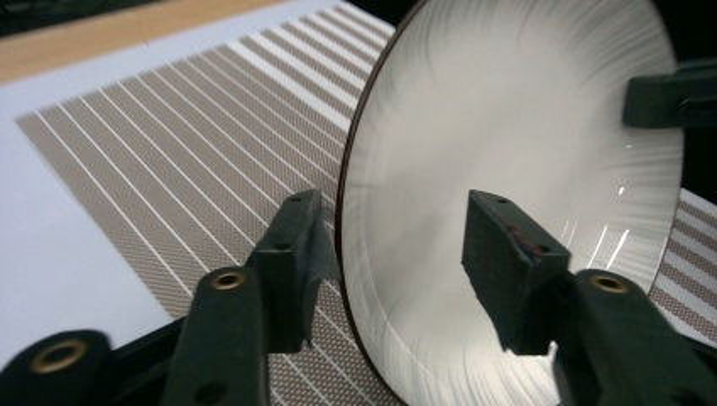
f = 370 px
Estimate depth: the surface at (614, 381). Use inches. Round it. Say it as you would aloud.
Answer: Two inches
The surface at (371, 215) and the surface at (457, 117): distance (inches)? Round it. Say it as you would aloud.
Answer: Two inches
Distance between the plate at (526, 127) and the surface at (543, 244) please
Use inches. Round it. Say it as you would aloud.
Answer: Four inches
